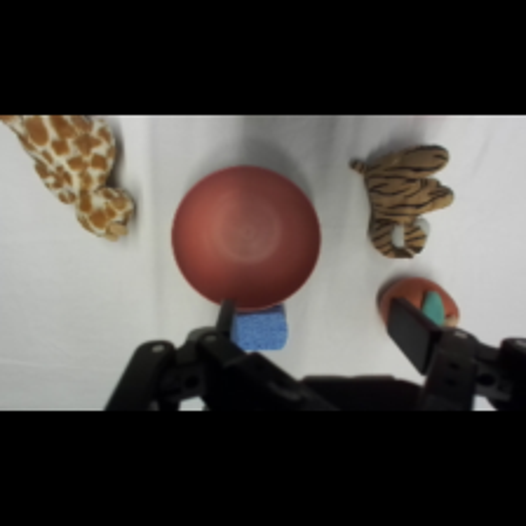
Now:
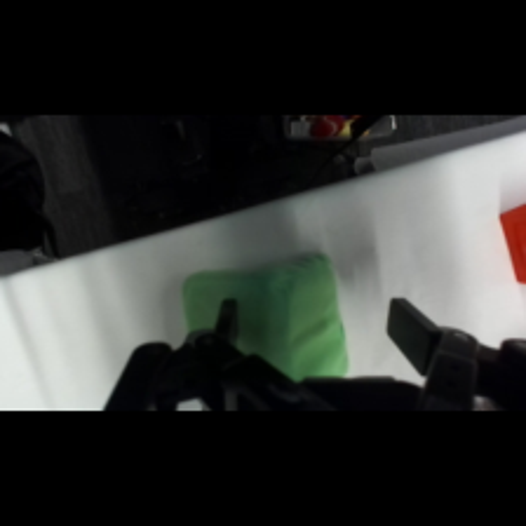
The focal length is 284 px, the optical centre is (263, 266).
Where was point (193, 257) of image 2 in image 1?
out of view
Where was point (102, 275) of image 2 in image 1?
out of view
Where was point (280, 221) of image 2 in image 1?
out of view
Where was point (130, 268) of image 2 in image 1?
out of view
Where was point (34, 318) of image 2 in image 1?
out of view
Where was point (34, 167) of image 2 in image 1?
out of view
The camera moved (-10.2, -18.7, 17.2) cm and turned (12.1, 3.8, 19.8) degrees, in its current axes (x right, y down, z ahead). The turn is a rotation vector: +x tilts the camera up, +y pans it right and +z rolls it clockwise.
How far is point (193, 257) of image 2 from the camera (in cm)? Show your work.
Same point in image 1: out of view, so can't triangulate
Estimated depth ≈ 17.6 cm
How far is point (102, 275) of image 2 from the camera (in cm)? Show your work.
Same point in image 1: out of view, so can't triangulate
Estimated depth ≈ 16.9 cm
